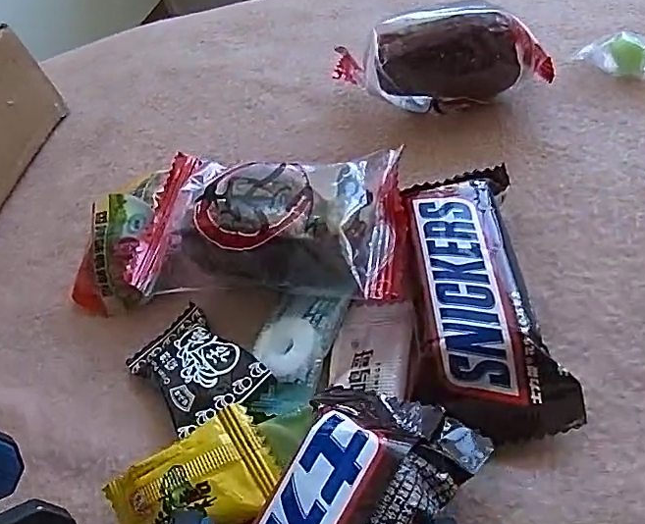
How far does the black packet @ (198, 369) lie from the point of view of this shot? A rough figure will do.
I'd estimate 15 centimetres.

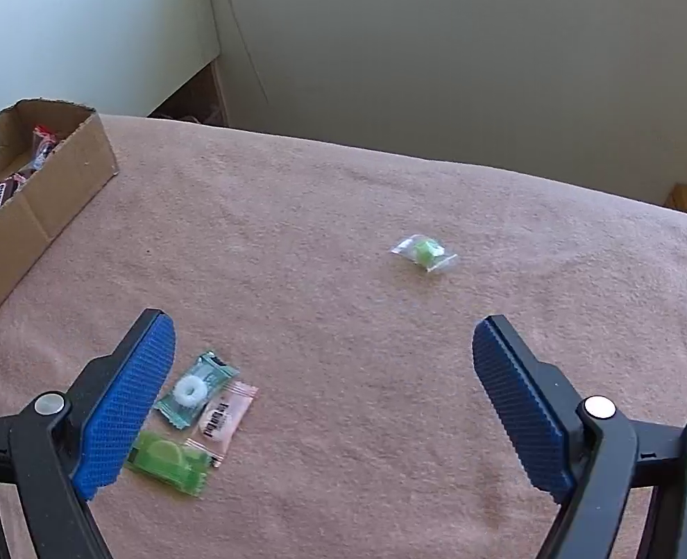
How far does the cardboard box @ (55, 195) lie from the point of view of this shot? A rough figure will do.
I'd estimate 27 centimetres.

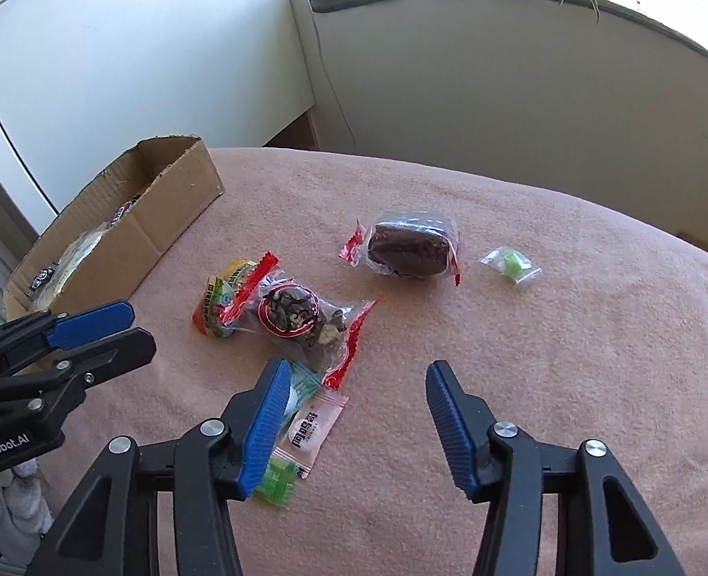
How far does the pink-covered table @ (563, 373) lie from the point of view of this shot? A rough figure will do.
I'd estimate 15 centimetres.

